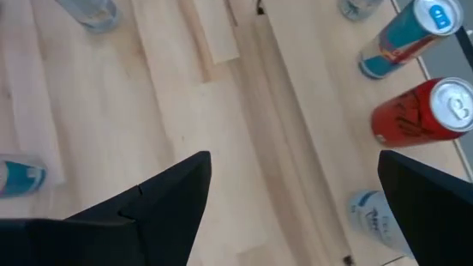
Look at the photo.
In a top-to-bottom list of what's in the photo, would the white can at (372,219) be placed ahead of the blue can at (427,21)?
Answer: no
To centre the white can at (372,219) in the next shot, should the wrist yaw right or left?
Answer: right
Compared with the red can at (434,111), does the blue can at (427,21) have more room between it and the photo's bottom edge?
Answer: yes
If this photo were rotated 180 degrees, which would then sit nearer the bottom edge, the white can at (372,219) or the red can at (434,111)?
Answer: the red can
